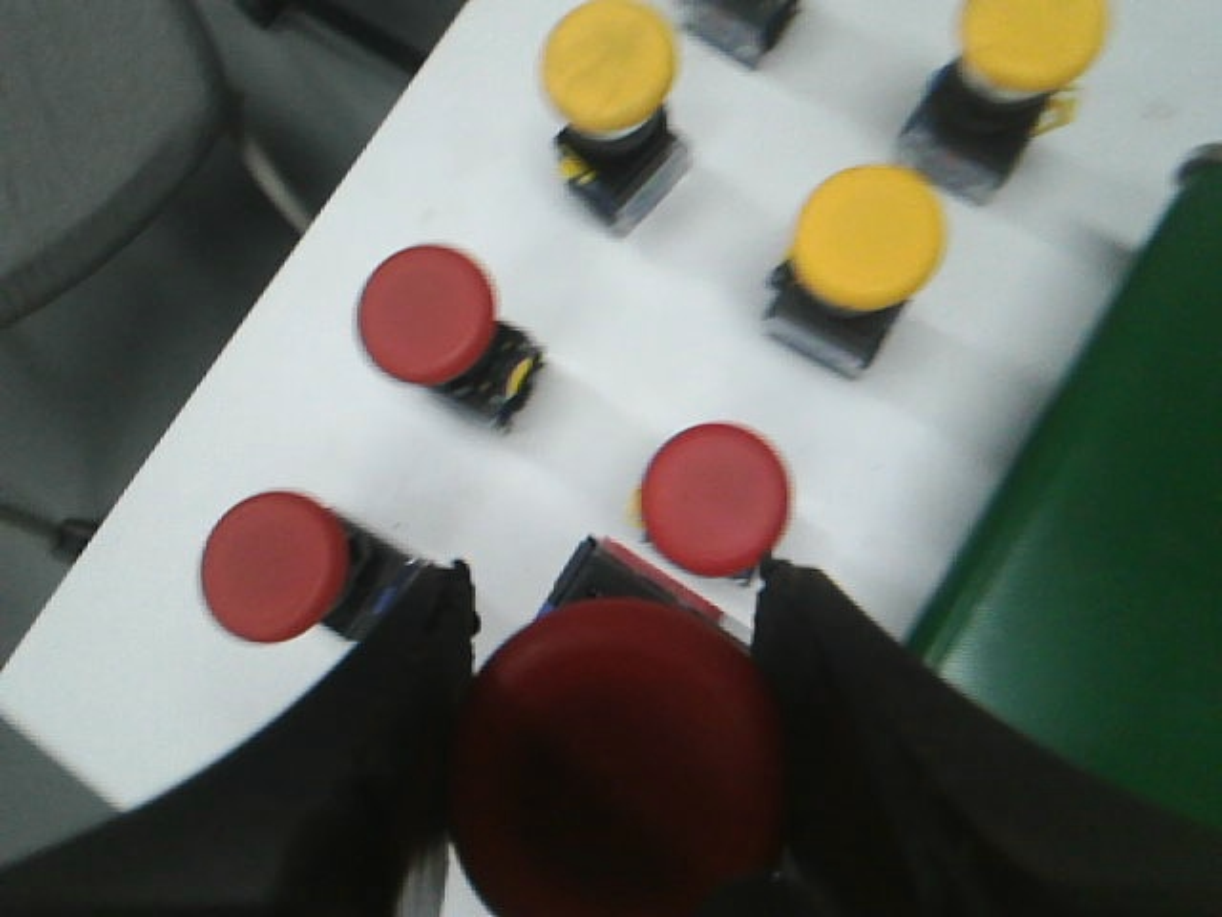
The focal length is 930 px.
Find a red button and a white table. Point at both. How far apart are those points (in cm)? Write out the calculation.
Red button: pixel (615, 755), depth ≈ 10.1 cm
White table: pixel (575, 365), depth ≈ 32.1 cm
Gap in the image plane ≈ 5.5 cm
Depth gap = 32.1 - 10.1 = 22.0 cm
Total distance = √(gap in the image plane² + depth gap²) = √(5.5² + 22.0²) = 22.7 cm
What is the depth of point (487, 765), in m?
0.103
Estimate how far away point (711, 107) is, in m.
0.333
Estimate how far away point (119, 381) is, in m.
1.161
